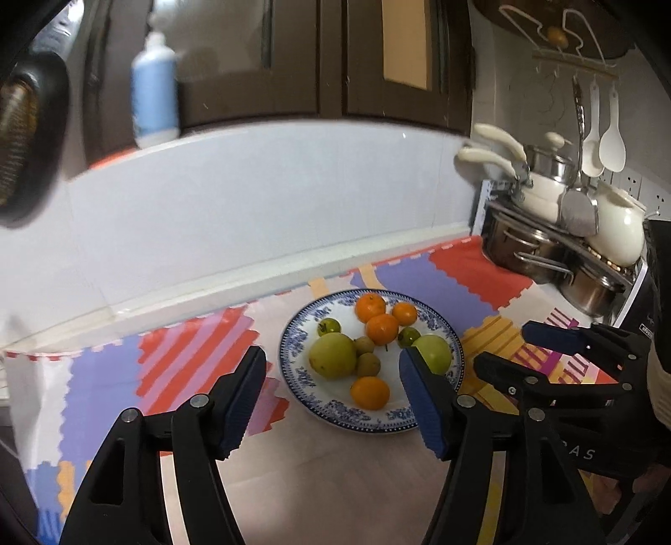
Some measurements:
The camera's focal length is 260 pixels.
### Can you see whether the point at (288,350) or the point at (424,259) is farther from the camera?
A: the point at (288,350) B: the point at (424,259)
B

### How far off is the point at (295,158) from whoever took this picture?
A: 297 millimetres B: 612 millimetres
A

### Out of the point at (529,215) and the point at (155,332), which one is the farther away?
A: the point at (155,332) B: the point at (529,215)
B

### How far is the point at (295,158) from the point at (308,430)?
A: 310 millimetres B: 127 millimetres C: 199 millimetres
A

